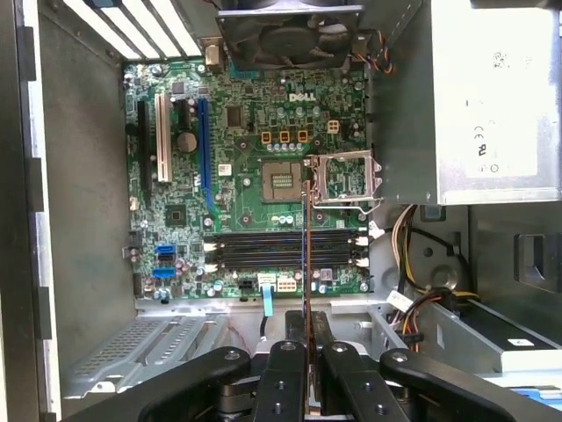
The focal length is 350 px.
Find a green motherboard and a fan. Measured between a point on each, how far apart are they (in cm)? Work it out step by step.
Green motherboard: pixel (233, 184), depth ≈ 35.4 cm
Fan: pixel (268, 34), depth ≈ 23.9 cm
Difference in the image plane ≈ 10.2 cm
Depth difference = 35.4 - 23.9 = 11.5 cm
Distance = sqrt(difference in the image plane^2 + depth difference^2) = sqrt(10.2^2 + 11.5^2) = 15.4 cm
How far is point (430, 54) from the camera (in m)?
0.210
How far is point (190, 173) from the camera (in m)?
0.355
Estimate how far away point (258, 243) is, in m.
0.351
